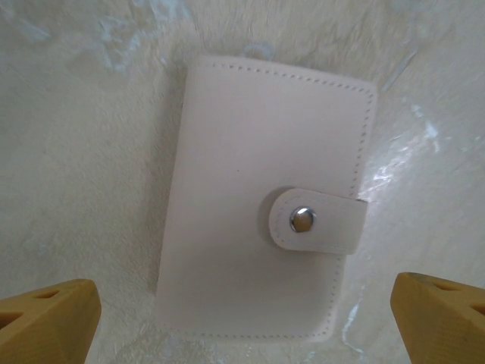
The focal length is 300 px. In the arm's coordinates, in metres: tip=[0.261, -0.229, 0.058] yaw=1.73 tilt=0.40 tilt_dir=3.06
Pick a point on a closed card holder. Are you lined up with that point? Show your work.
Closed card holder: at (265, 205)
Going straight down, the gripper lands at: (237, 270)
Error right in the picture ≈ 0.010 m
Error up in the picture ≈ 0.025 m
Picture right, in the arm's axes = (cos(yaw), sin(yaw)) = (cos(1.73), sin(1.73)) = (-0.159, 0.987)
Picture up, in the arm's axes = (-sin(yaw), cos(yaw)) = (-0.987, -0.159)
Move = error right × picture right + error up × picture up = 0.010 × (-0.159, 0.987) + 0.025 × (-0.987, -0.159) = (-0.026, 0.006) m
Goal = tip + move = (0.261, -0.229) + (-0.026, 0.006) = (0.235, -0.223) m
Length of the move = √((-0.026)² + 0.006²) = 0.027 m
Lined up (within 0.02 m)? 0.027 ≥ 0.02, so no
